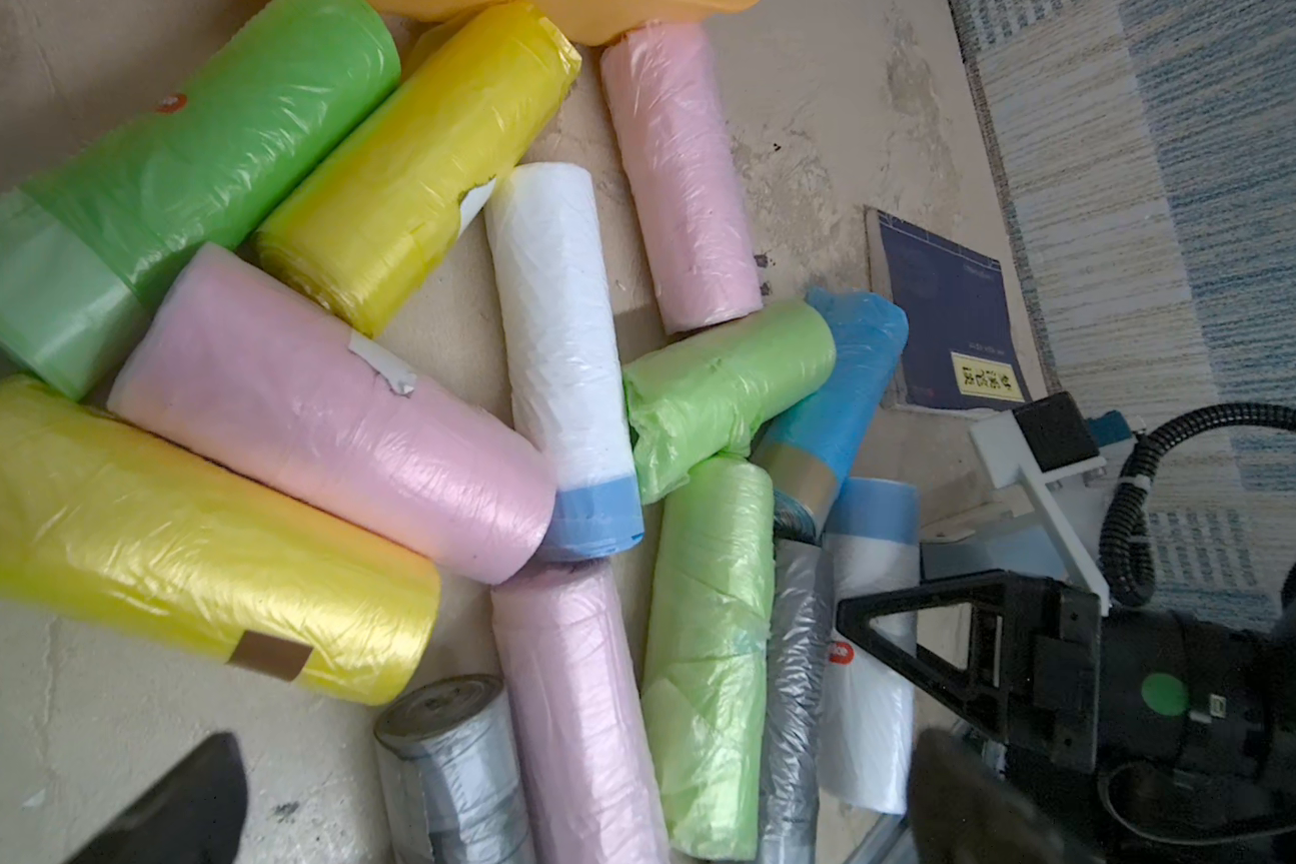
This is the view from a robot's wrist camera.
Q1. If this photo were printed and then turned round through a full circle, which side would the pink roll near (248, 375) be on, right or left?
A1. Left

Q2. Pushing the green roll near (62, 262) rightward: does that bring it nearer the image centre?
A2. Yes

